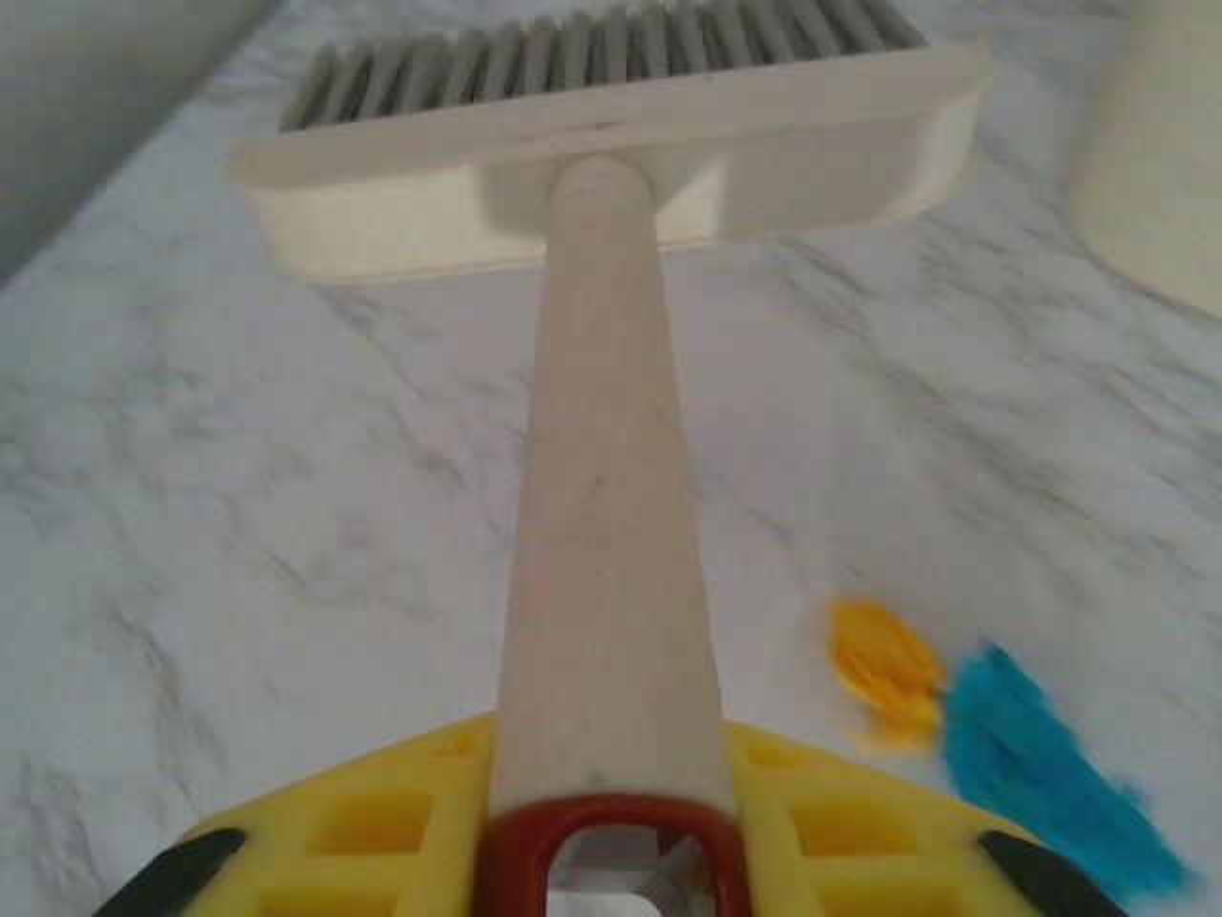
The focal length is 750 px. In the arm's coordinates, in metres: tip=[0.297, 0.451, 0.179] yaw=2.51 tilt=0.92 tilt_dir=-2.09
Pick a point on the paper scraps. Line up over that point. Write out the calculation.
Paper scraps: at (953, 707)
Where the gripper would land: (615, 755)
Gap right in the picture ≈ 0.080 m
Gap up in the picture ≈ 0.028 m
Picture right, in the arm's axes = (cos(yaw), sin(yaw)) = (cos(2.51), sin(2.51)) = (-0.807, 0.590)
Picture up, in the arm's axes = (-sin(yaw), cos(yaw)) = (-0.590, -0.807)
Move = gap right × picture right + gap up × picture up = 0.080 × (-0.807, 0.590) + 0.028 × (-0.590, -0.807) = (-0.081, 0.025) m
Goal = tip + move = (0.297, 0.451) + (-0.081, 0.025) = (0.216, 0.476) m
Distance to move = √((-0.081)² + 0.025²) = 0.085 m
Lined up before moving (within 0.02 m)? 0.085 ≥ 0.02, so no
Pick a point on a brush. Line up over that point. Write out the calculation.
Brush: at (611, 134)
Where the gripper would land: (615, 755)
Gap right in the picture ≈ -0.001 m
Gap up in the picture ≈ 0.107 m
Picture right, in the arm's axes = (cos(yaw), sin(yaw)) = (cos(2.51), sin(2.51)) = (-0.807, 0.590)
Picture up, in the arm's axes = (-sin(yaw), cos(yaw)) = (-0.590, -0.807)
Move = gap right × picture right + gap up × picture up = -0.001 × (-0.807, 0.590) + 0.107 × (-0.590, -0.807) = (-0.062, -0.087) m
Goal = tip + move = (0.297, 0.451) + (-0.062, -0.087) = (0.235, 0.364) m
Distance to move = √((-0.062)² + (-0.087)²) = 0.107 m
Lined up before moving (within 0.02 m)? 0.107 ≥ 0.02, so no
